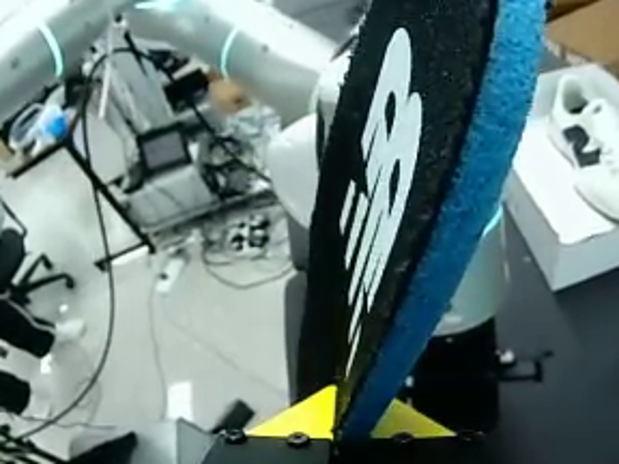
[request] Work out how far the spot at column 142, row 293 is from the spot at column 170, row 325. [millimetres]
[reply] 290 millimetres
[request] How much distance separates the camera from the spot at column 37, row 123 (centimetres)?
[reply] 169 centimetres
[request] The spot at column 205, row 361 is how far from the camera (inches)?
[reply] 65 inches
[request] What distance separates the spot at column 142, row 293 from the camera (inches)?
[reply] 79 inches
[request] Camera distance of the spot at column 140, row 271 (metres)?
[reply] 2.13 metres
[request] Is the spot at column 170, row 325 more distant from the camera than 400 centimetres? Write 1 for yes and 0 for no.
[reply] 0
